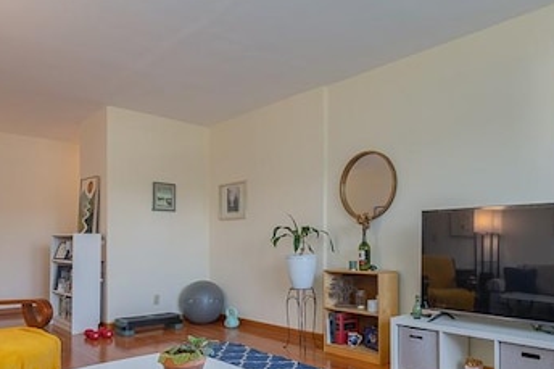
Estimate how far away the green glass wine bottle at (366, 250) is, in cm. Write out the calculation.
Endpoints: (363, 223), (366, 270)
Physical size ≈ 39.9 cm
Apparent size = √((366 − 363)² + (270 − 223)²) = 47 px
Focal length ≈ 430 px
Depth = focal length × physical size / apparent size = 430 × 39.9 / 47 = 365.0 cm
